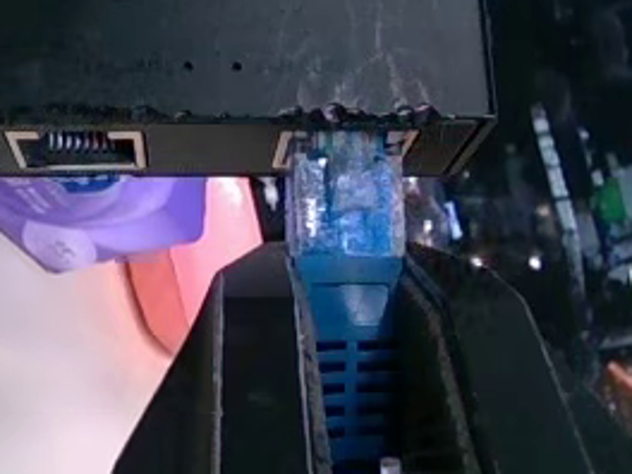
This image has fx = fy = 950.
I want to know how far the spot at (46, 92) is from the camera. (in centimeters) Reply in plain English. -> The spot at (46, 92) lies at roughly 9.1 centimeters from the camera.
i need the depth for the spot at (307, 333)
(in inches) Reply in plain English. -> The spot at (307, 333) has a depth from the camera of 3.2 inches.
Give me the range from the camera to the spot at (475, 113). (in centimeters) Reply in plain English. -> In camera coordinates, the spot at (475, 113) has a depth of 9.7 centimeters.
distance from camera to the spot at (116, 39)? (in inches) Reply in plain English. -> The distance from the camera to the spot at (116, 39) is 3.6 inches.
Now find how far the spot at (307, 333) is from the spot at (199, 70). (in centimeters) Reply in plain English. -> The spot at (199, 70) and the spot at (307, 333) sit about 2.9 centimeters from each other.
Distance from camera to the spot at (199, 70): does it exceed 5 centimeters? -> Yes.
